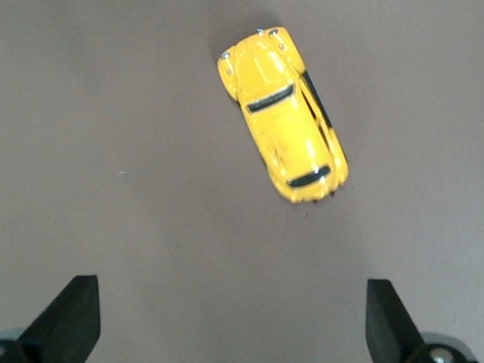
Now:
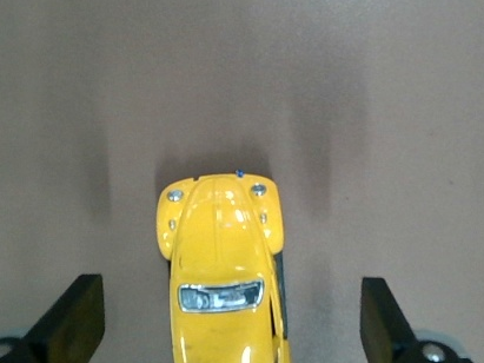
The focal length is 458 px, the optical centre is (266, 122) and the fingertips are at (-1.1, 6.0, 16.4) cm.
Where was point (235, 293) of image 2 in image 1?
[279, 94]
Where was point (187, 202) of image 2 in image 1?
[234, 56]
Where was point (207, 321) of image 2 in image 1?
[267, 113]
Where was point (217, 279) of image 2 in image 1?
[267, 92]
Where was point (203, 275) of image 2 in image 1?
[257, 93]
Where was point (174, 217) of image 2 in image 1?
[229, 67]
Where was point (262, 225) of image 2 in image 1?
[284, 54]
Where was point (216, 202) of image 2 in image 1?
[251, 52]
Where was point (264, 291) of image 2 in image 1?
[296, 87]
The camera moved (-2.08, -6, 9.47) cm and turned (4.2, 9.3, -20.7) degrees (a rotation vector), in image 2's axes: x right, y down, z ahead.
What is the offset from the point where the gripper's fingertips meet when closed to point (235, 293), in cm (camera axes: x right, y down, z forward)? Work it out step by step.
In image 1: (279, 94)
Lens distortion: small
With the camera's turn undone = (279, 94) rotated by (-4.2, -9.3, 20.7) degrees = (209, 120)
Shift in y = 120 - 293 = -173 px
Pixels from centre = 120 - 122 = -2 px
Depth = (focal length * move down - pixels from centre * move ahead) / shift = (458 * (-6) - (-2) * 9.47) / (-173) = (-2748 - (-18.94)) / (-173) = -2729.06 / (-173) = 15.8 cm
Right of the camera = (x - centre x) * depth / focal length = (235 - 266) * 15.8 / 458 = -1.1 cm
Down from the camera = (y - centre y) * depth / focal length = (293 - 122) * 15.8 / 458 = 5.9 cm
Offset = (right, down, depth) - fingertips = (-1.1, 5.9, 15.8) - (-1.1, 6.0, 16.4) = (0.0, -0.1, -0.6) cm
Would the fingertips close on that exact spot? yes
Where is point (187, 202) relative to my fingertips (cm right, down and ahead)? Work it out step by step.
In image 1: (234, 56)
Lens distortion: small
With the camera's turn undone = (234, 56) rotated by (-4.2, -9.3, 20.7) degrees = (180, 68)
Shift in y = 68 - 202 = -134 px
Pixels from centre = 68 - 122 = -54 px
Depth = (focal length * move down - pixels from centre * move ahead) / shift = (458 * (-6) - (-54) * 9.47) / (-134) = (-2748 - (-511.38)) / (-134) = -2236.62 / (-134) = 16.7 cm
Right of the camera = (x - centre x) * depth / focal length = (187 - 266) * 16.7 / 458 = -2.9 cm
Down from the camera = (y - centre y) * depth / focal length = (202 - 122) * 16.7 / 458 = 2.9 cm
Offset = (right, down, depth) - fingertips = (-2.9, 2.9, 16.7) - (-1.1, 6.0, 16.4) = (-1.8, -3.1, 0.3) cm
Would the fingertips close on that exact spot? no
